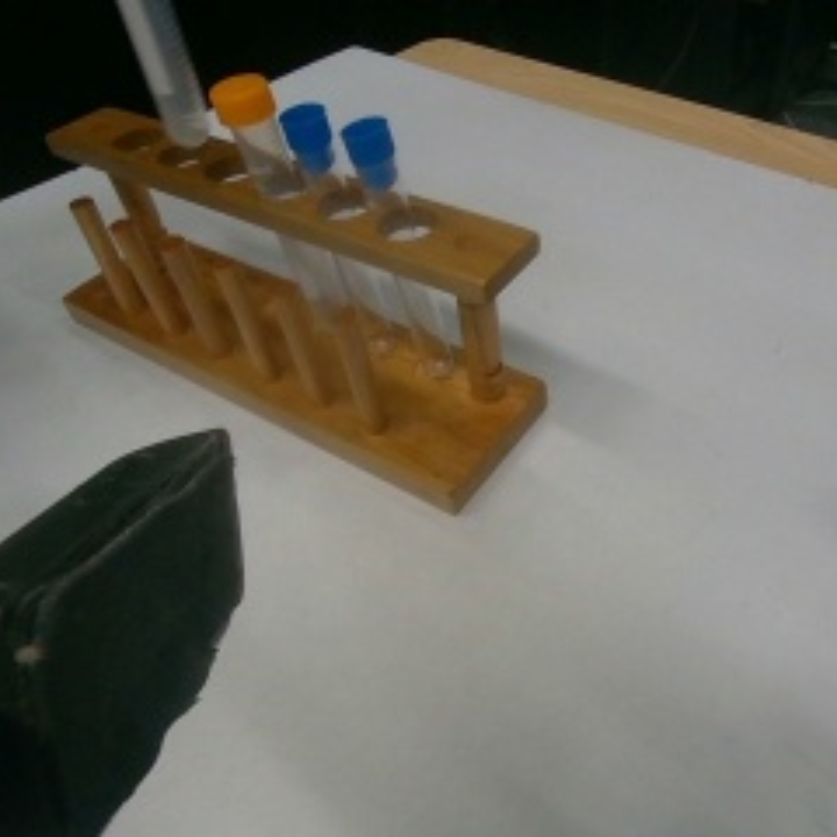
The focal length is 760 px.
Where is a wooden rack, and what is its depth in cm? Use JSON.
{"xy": [200, 312], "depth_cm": 32.0}
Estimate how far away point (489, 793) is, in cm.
21.7
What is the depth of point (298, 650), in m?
0.251
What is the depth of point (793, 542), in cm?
27.0
